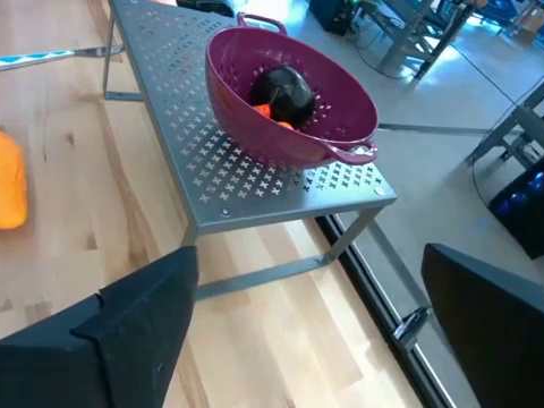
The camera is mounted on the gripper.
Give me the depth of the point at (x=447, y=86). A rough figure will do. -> 364 centimetres
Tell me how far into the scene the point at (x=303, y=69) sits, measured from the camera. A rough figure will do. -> 36 centimetres
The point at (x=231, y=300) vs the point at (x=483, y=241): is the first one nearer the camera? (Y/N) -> Y
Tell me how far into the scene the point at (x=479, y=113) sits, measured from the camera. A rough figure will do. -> 351 centimetres
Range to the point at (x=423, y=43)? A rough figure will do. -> 329 centimetres
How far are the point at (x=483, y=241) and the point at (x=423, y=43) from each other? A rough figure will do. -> 202 centimetres
